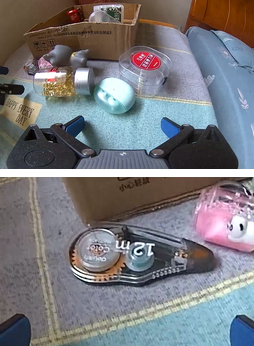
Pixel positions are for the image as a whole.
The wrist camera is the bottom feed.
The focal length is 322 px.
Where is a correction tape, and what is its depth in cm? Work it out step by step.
Pixel: (134, 257)
Opposite edges: (69, 251), (213, 257)
Size in the image = √((213 − 69)² + (257 − 251)²) = 144 px
True size ≈ 8.7 cm
Depth = focal length × true size ÷ size in the image = 322 × 8.7 ÷ 144 = 19.5 cm
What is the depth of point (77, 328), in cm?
17.2
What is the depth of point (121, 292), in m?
0.183
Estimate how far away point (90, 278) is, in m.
0.184
